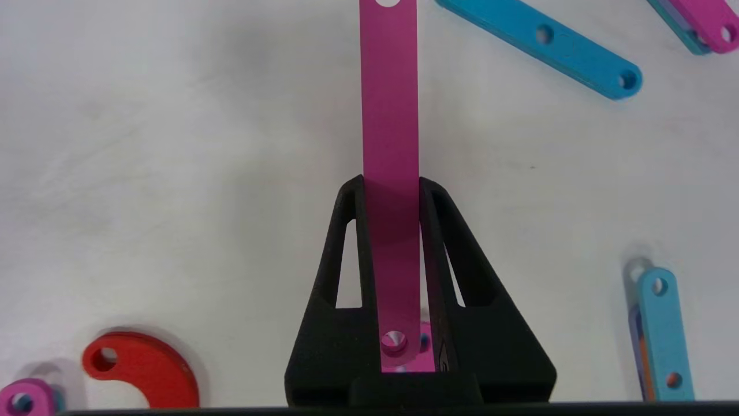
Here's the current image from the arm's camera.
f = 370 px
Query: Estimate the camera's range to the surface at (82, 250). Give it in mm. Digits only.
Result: 161
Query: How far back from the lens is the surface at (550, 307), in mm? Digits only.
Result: 191
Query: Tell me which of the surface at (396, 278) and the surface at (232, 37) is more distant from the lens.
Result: surface at (232, 37)
